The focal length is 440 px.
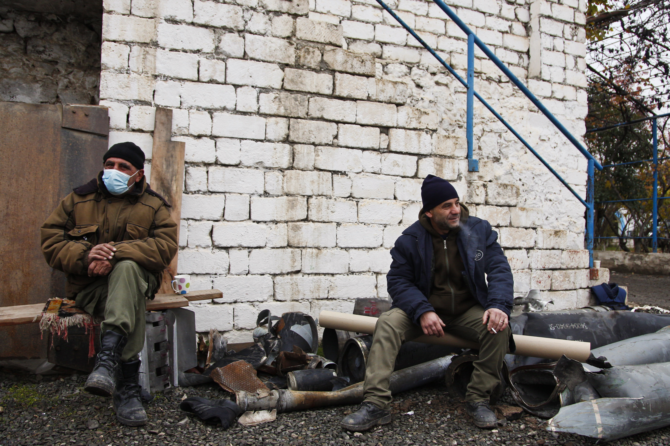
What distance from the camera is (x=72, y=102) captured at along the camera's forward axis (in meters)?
4.50

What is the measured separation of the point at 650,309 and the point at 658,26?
8.66 metres

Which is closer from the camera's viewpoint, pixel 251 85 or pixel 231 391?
pixel 231 391

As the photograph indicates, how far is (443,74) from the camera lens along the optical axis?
5.63 meters

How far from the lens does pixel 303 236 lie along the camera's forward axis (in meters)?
4.20

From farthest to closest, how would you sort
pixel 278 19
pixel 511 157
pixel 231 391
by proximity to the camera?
pixel 511 157 → pixel 278 19 → pixel 231 391

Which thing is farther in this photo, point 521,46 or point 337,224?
point 521,46

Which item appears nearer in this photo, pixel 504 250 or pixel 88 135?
pixel 88 135

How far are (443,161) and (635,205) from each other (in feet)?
31.0

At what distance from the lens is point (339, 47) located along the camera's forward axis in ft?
14.6

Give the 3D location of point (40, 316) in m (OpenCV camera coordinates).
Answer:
(-1.85, 0.59, 2.77)

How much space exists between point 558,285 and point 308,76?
3621 millimetres

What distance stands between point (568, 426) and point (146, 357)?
2622mm

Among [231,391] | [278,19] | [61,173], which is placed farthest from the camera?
[278,19]

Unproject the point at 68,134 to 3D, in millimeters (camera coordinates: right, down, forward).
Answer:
(-2188, -726, 3627)

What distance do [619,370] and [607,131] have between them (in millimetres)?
11030

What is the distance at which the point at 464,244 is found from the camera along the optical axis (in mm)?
2924

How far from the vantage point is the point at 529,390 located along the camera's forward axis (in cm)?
304

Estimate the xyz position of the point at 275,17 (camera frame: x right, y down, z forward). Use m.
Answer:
(-0.58, -1.99, 4.26)

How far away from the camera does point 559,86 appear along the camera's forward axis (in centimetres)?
589

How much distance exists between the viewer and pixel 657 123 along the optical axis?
915 cm

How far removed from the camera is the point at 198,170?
3986 mm

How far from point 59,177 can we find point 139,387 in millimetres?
1927
